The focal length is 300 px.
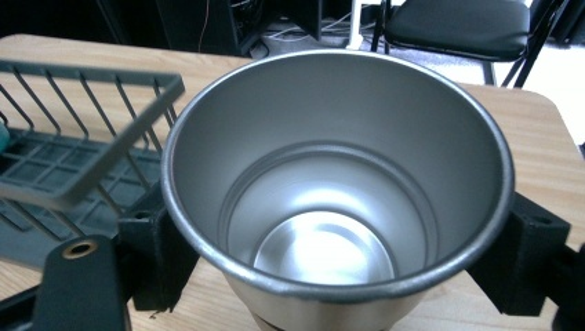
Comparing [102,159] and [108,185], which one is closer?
[102,159]

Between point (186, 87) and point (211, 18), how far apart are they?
4.149 feet

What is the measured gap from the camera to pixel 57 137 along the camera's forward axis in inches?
9.27

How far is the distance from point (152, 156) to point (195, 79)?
19.0 centimetres

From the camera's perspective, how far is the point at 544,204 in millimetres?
215

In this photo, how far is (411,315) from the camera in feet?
0.554

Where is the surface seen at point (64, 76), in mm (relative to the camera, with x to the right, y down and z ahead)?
(-146, -57, 191)

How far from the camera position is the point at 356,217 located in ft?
0.396

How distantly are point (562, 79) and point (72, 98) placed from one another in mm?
1895

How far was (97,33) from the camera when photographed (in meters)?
1.411

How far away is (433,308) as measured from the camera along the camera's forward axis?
171 millimetres

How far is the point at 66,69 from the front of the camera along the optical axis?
18.7 cm

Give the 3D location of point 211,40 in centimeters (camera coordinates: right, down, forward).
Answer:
(-40.9, -63.5, 152.3)

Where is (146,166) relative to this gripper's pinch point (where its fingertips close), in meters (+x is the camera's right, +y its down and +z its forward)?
(-0.112, -0.006, 0.101)

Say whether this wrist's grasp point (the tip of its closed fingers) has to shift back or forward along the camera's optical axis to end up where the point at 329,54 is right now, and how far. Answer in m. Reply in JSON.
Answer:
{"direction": "back", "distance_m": 0.022}

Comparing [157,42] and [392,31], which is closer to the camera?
[392,31]

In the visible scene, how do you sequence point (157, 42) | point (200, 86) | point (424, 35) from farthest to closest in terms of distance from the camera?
point (157, 42) > point (424, 35) > point (200, 86)

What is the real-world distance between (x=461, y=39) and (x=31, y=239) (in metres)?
0.943

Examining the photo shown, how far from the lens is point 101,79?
18.4cm

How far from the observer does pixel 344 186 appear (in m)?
0.118

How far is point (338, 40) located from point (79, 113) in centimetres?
173.4

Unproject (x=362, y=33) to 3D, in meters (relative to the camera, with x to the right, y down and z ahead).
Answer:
(0.429, -0.804, 1.828)

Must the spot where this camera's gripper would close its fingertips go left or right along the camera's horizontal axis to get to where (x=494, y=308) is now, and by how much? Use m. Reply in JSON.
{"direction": "right", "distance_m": 0.106}

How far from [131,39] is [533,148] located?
167.9 cm

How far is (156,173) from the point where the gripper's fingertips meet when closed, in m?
0.141

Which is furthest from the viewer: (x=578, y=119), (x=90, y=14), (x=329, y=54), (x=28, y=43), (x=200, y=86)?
(x=90, y=14)

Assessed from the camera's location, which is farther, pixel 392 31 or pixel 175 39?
pixel 175 39
